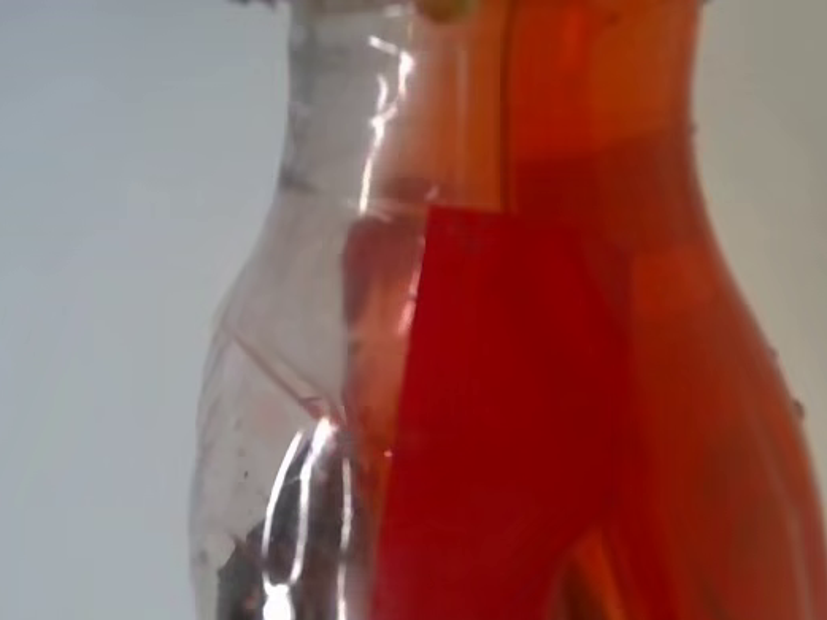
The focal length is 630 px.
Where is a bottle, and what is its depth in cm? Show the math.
Position in the image: (523, 122)
Opposite edges: (203, 380), (783, 380)
Size in pixels = 783 - 203 = 580 px
Real size: about 22.2 cm
Distance from the camera = focal length * real size / size in pixels = 630 * 22.2 / 580 = 24.1 cm
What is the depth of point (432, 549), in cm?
12.4
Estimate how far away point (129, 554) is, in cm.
26.8
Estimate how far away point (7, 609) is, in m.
0.264
